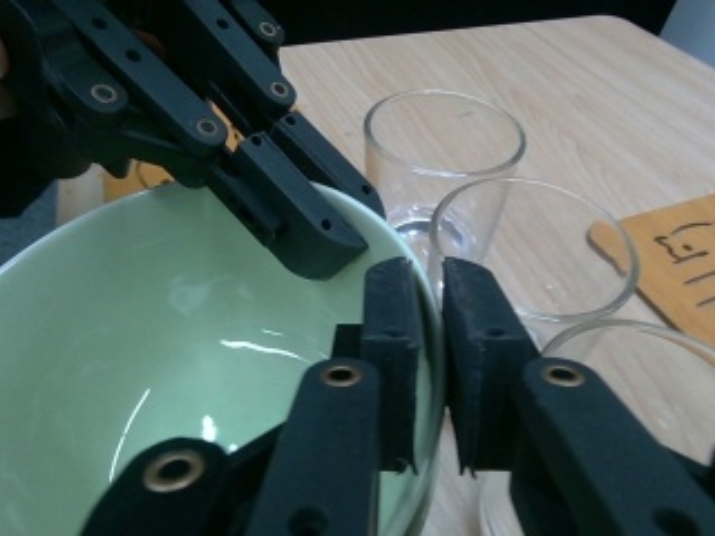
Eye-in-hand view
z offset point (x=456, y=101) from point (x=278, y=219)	11.0cm.
